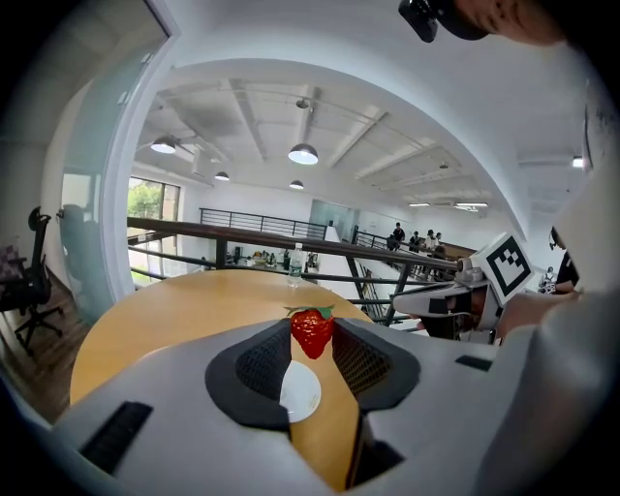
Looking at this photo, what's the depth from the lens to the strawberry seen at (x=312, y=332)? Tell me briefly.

About 0.10 m from the camera.

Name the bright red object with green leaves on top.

A strawberry

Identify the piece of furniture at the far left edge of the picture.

It is a black office chair on a wheeled base.

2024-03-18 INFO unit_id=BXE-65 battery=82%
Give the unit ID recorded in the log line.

BXE-65

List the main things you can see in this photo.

A strawberry held in a gripper, a round wooden table, a clear bottle, a white round item, railings, an office chair, hanging lamps, a black-and-white marker and some people.

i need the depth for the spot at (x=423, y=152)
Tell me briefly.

2.72 m from the camera.

